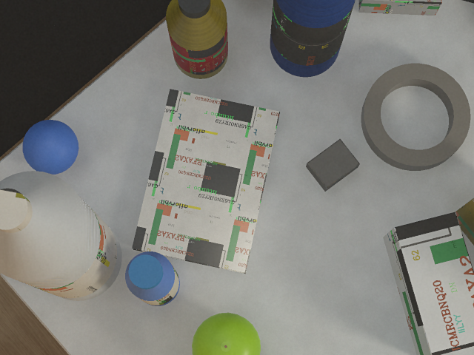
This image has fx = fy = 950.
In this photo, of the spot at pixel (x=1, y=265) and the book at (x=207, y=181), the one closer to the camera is the spot at pixel (x=1, y=265).
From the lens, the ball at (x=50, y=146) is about 945 mm away.
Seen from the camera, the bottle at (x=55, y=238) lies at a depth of 720 mm.
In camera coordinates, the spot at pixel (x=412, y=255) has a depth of 904 mm.
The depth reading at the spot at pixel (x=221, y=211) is 975 mm.
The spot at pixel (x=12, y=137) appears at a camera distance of 1810 mm.
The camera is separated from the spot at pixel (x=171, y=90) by 1001 mm.
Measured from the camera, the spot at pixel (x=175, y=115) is 995 mm away.
